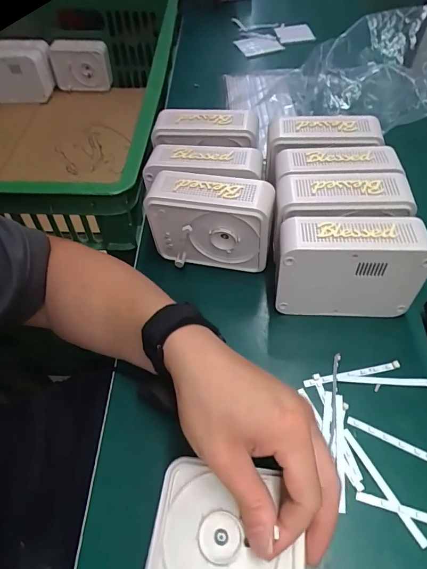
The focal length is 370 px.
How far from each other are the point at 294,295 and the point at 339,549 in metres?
0.202

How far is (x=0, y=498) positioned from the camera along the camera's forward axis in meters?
0.410

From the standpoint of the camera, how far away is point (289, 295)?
357 millimetres

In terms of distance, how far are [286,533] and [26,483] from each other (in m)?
0.338

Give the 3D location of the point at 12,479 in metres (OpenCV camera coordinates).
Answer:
(-0.229, 0.223, 0.422)

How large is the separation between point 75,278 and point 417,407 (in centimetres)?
32.8

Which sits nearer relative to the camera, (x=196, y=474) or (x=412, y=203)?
(x=196, y=474)

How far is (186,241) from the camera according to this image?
1.312ft

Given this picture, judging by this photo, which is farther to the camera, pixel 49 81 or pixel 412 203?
pixel 49 81

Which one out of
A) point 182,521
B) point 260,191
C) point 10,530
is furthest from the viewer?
point 10,530

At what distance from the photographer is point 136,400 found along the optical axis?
1.142 feet

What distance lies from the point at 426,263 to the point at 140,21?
0.844 meters

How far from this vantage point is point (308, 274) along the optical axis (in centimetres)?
33.3

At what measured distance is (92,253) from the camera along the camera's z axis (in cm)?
37.3

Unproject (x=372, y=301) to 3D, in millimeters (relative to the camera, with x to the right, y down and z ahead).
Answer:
(152, 17, 354)

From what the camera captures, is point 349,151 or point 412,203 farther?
point 349,151

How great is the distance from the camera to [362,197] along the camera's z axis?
13.34 inches

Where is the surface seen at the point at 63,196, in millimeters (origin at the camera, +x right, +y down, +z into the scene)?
(-160, -94, 395)

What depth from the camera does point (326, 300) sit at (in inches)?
14.17

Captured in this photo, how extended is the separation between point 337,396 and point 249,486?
0.132 meters

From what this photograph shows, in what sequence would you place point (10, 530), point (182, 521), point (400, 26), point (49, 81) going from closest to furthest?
point (182, 521)
point (10, 530)
point (400, 26)
point (49, 81)

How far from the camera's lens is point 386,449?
30.1cm

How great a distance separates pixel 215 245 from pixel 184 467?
215mm
